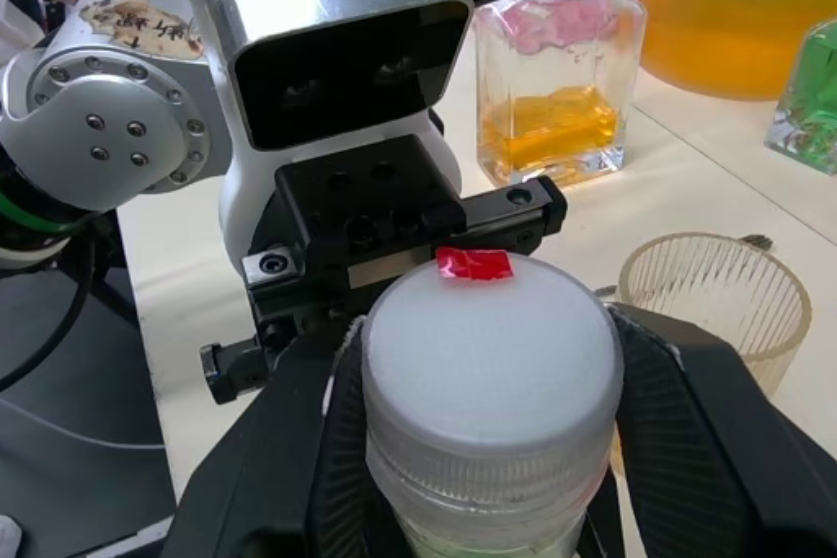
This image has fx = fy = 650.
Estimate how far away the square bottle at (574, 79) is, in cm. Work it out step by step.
Actual size ~ 10.2 cm
Edges: (477, 79), (633, 79)
Size in the image = 633 - 477 = 156 px
Depth = focal length * actual size / size in the image = 650 * 10.2 / 156 = 42.5 cm
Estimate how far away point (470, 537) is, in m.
0.093
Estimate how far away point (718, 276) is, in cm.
27.7
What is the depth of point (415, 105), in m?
0.134
